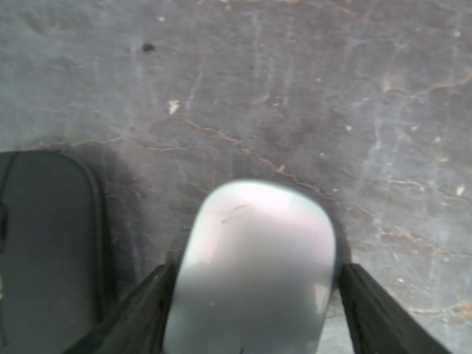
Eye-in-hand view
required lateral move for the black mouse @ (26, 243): left
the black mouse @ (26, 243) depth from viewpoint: 69 mm
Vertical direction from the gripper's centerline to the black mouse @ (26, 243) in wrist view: up
